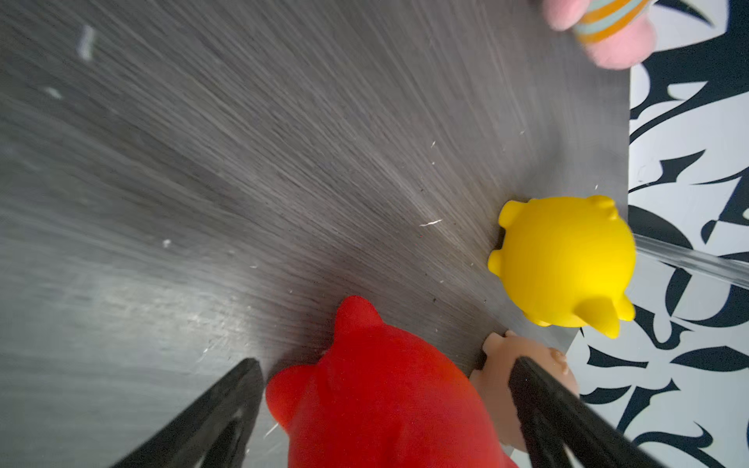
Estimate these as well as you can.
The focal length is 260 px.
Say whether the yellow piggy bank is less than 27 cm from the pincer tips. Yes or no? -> yes
